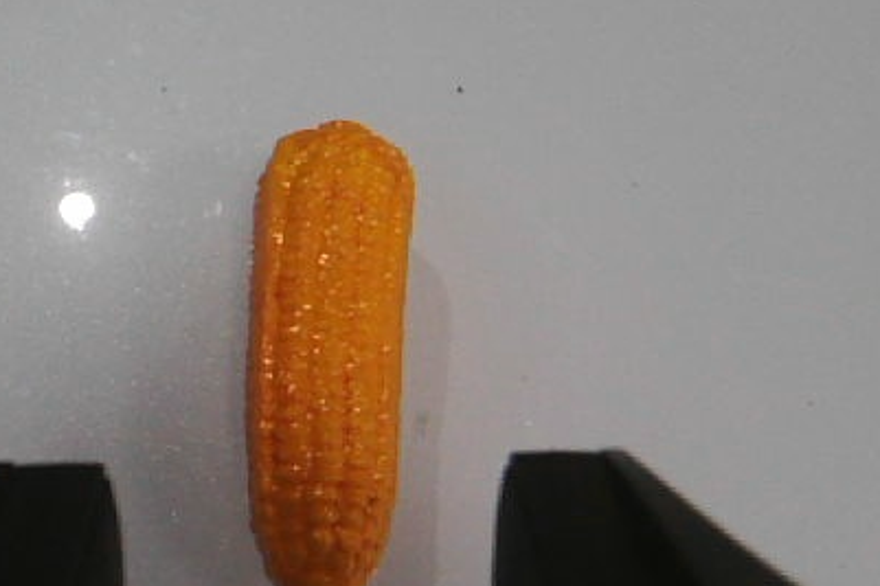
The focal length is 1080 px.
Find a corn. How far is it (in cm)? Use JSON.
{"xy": [336, 194], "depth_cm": 29.1}
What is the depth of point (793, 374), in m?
0.308
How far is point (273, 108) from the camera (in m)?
0.358
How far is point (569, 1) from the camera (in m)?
0.376
